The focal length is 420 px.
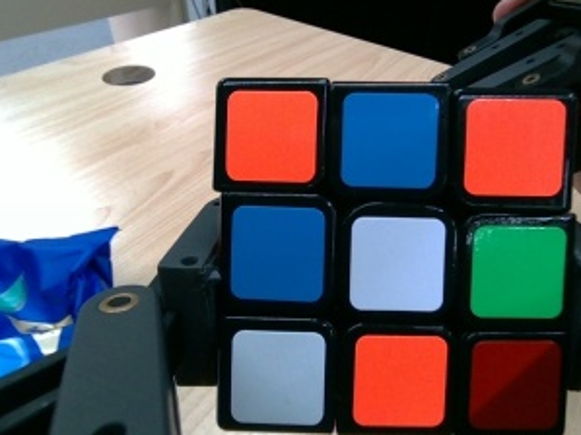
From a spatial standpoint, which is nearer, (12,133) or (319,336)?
(319,336)

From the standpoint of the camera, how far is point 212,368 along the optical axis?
0.078 meters

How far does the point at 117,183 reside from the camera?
0.977 feet

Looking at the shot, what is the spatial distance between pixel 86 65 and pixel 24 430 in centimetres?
46.2

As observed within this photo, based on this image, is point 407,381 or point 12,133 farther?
point 12,133

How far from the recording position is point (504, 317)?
0.225ft

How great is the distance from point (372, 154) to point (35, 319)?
18.2cm

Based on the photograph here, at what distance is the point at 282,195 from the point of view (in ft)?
0.240

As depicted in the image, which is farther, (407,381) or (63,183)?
(63,183)

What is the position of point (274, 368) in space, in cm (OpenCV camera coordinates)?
(-0.2, 2.6, 7.4)

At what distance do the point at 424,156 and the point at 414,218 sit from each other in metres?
0.010

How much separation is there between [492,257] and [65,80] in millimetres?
453

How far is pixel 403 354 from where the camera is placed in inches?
2.77

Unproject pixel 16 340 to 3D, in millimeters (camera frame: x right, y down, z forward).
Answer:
(-105, 48, 173)

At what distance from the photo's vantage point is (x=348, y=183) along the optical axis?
0.233 feet

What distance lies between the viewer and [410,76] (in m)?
0.435

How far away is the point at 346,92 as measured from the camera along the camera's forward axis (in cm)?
7.0

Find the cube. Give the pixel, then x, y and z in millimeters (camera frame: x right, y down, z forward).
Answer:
[393,253], at (18, 6, 70)
